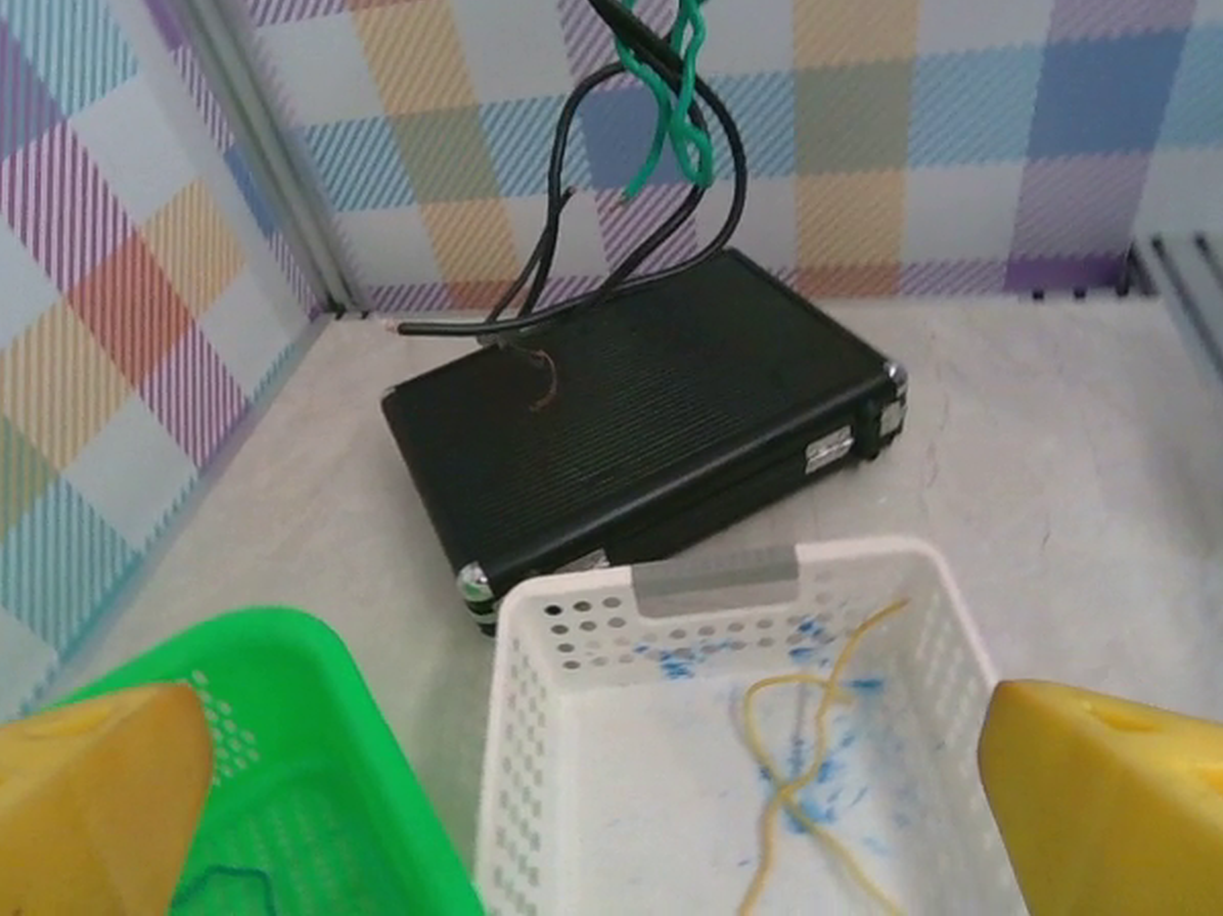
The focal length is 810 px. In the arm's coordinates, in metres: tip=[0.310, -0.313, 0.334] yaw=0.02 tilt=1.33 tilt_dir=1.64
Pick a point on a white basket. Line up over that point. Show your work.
White basket: at (626, 794)
Going straight down, the gripper lands: below the picture
Gap right in the picture ≈ -0.041 m
Gap up in the picture ≈ 0.136 m
Picture right, in the arm's axes = (cos(yaw), sin(yaw)) = (cos(0.02), sin(0.02)) = (1.000, 0.020)
Picture up, in the arm's axes = (-sin(yaw), cos(yaw)) = (-0.020, 1.000)
Move = gap right × picture right + gap up × picture up = -0.041 × (1.000, 0.020) + 0.136 × (-0.020, 1.000) = (-0.044, 0.135) m
Target = tip + move = (0.310, -0.313) + (-0.044, 0.135) = (0.266, -0.178) m
Distance to move = √((-0.044)² + 0.135²) = 0.142 m
Lined up to begin with (within 0.02 m)? 0.142 ≥ 0.02, so no
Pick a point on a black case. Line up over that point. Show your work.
Black case: at (604, 440)
Going straight down, the gripper lands: below the picture
Gap right in the picture ≈ -0.035 m
Gap up in the picture ≈ 0.322 m
Picture right, in the arm's axes = (cos(yaw), sin(yaw)) = (cos(0.02), sin(0.02)) = (1.000, 0.020)
Picture up, in the arm's axes = (-sin(yaw), cos(yaw)) = (-0.020, 1.000)
Move = gap right × picture right + gap up × picture up = -0.035 × (1.000, 0.020) + 0.322 × (-0.020, 1.000) = (-0.041, 0.321) m
Target = tip + move = (0.310, -0.313) + (-0.041, 0.321) = (0.269, 0.008) m
Distance to move = √((-0.041)² + 0.321²) = 0.324 m
Lined up to begin with (within 0.02 m)? 0.324 ≥ 0.02, so no
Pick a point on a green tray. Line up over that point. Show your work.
Green tray: at (318, 804)
Going straight down, the gripper lands: below the picture
Gap right in the picture ≈ -0.204 m
Gap up in the picture ≈ 0.145 m
Picture right, in the arm's axes = (cos(yaw), sin(yaw)) = (cos(0.02), sin(0.02)) = (1.000, 0.020)
Picture up, in the arm's axes = (-sin(yaw), cos(yaw)) = (-0.020, 1.000)
Move = gap right × picture right + gap up × picture up = -0.204 × (1.000, 0.020) + 0.145 × (-0.020, 1.000) = (-0.207, 0.141) m
Target = tip + move = (0.310, -0.313) + (-0.207, 0.141) = (0.103, -0.172) m
Distance to move = √((-0.207)² + 0.141²) = 0.250 m
Lined up to begin with (within 0.02 m)? 0.250 ≥ 0.02, so no
